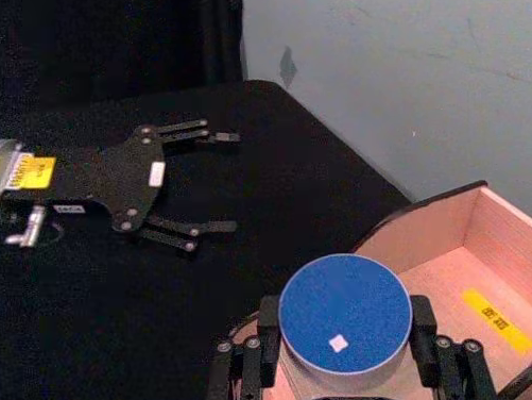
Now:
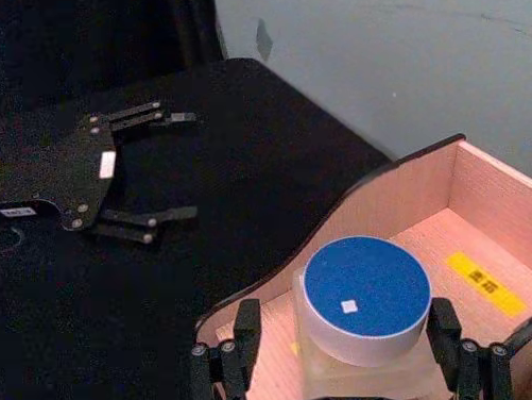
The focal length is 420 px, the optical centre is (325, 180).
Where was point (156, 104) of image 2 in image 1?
[203, 122]
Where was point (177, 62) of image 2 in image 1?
[199, 77]
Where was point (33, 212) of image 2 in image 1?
[83, 210]
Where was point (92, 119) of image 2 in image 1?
[145, 130]
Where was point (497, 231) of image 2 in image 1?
[509, 273]
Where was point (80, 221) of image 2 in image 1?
[129, 224]
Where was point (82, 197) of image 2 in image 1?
[132, 201]
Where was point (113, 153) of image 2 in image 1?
[162, 164]
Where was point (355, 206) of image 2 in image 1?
[385, 237]
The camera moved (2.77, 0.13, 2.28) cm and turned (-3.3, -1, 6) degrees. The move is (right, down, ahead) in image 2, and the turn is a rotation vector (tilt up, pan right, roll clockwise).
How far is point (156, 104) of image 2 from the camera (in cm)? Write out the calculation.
Match in image 1: (203, 122)
Lens distortion: small
Corrected for the turn = (203, 122) rotated by (3.3, 1, -6) degrees = (203, 110)
Parallax in x = 203 - 156 = 47 px
Pixels from centre = 203 - 325 = -122 px
Depth = (focal length × move right - pixels from centre × move ahead) / parallax = (420 × 2.77 - (-122) × 2.28) / 47 = (1163.4 - (-278.16)) / 47 = 1441.56 / 47 = 30.7 cm
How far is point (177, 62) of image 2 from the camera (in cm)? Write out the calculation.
Match in image 1: (199, 77)
Lens distortion: small
Corrected for the turn = (199, 77) rotated by (3.3, 1, -6) degrees = (194, 65)
Parallax in x = 194 - 177 = 17 px
Pixels from centre = 194 - 325 = -131 px
Depth = (focal length × move right - pixels from centre × move ahead) / parallax = (420 × 2.77 - (-131) × 2.28) / 17 = (1163.4 - (-298.68)) / 17 = 1462.08 / 17 = 86.0 cm
